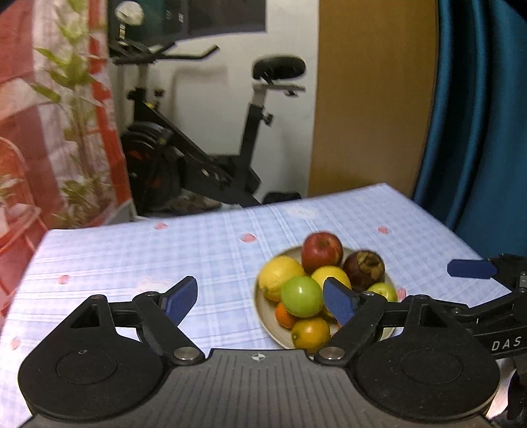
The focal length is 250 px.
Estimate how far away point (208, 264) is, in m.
0.356
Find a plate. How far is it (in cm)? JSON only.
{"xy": [263, 313], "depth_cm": 28.1}
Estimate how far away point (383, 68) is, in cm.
45.1
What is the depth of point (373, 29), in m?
0.401
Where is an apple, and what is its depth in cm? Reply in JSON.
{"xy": [322, 252], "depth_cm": 28.9}
